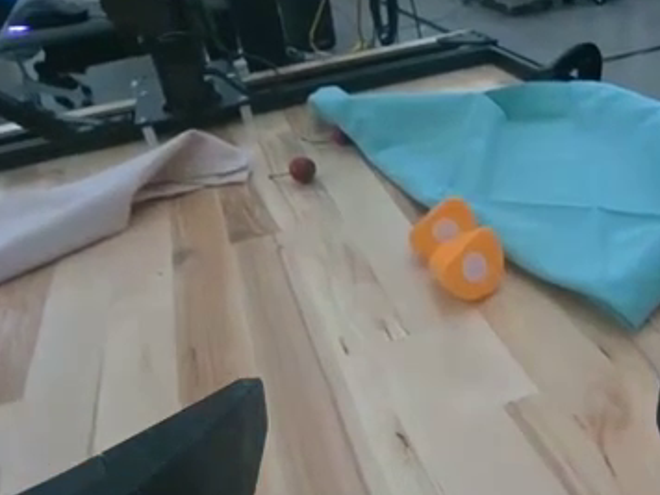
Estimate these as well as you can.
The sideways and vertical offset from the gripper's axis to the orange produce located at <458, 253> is 2 cm to the right and 5 cm down.
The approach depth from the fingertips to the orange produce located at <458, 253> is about 25 cm.
